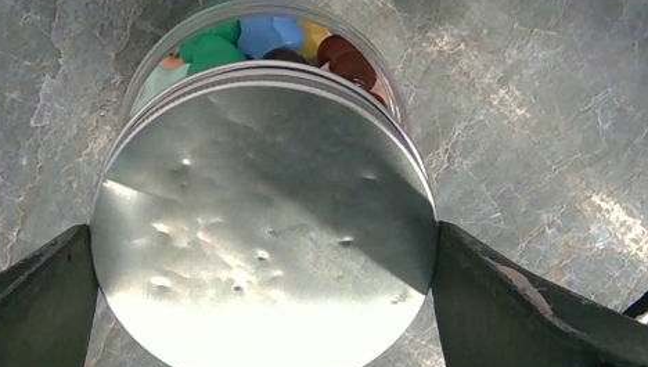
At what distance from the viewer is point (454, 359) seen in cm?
13.1

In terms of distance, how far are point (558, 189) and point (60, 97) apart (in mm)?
200

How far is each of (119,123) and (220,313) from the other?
0.102 metres

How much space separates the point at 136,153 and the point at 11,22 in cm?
10.8

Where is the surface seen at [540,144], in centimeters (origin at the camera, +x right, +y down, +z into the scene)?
(8.6, -1.6, 24.7)

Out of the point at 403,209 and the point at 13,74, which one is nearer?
the point at 403,209

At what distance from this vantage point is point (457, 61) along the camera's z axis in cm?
22.8

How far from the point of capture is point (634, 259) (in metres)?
0.275

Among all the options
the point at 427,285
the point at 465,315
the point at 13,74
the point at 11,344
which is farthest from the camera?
the point at 13,74

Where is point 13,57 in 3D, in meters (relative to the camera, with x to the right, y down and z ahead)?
(-0.110, -0.044, 0.200)

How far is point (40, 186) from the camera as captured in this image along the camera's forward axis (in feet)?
0.718

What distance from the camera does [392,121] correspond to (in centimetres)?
14.1

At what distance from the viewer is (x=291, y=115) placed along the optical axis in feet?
0.417

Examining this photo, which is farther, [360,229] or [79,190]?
[79,190]

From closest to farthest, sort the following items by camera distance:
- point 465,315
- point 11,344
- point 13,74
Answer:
point 11,344 < point 465,315 < point 13,74

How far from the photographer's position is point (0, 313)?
8.9cm

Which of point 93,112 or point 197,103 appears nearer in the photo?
point 197,103

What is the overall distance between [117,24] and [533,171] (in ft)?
0.563

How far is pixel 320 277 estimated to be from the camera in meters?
0.143

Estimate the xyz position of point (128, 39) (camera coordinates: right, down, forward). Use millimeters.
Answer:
(-69, -51, 205)

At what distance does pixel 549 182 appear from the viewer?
25.4cm

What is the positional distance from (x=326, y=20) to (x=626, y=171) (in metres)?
0.147
